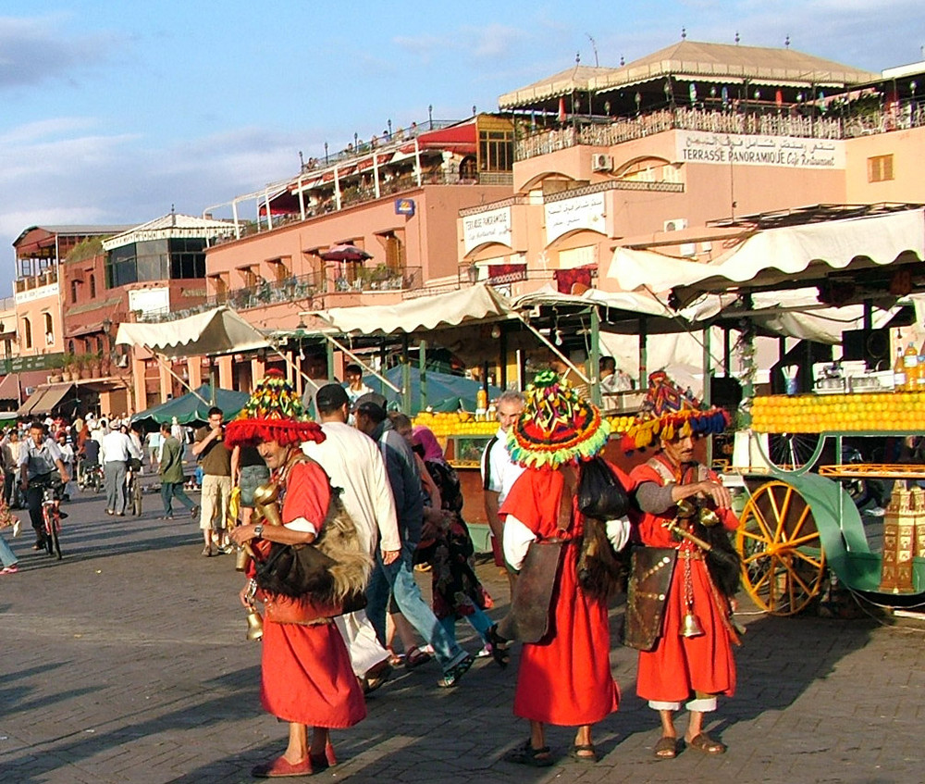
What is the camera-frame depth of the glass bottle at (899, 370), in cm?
893.0
